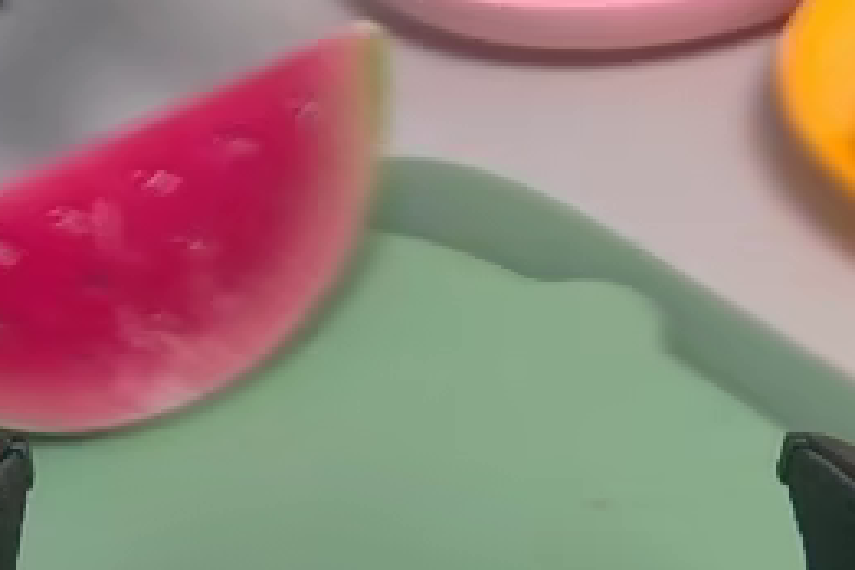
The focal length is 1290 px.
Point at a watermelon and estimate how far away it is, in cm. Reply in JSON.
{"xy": [109, 289], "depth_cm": 28.6}
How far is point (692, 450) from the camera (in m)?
0.26
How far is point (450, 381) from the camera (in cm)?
28.9
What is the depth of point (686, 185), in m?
0.33
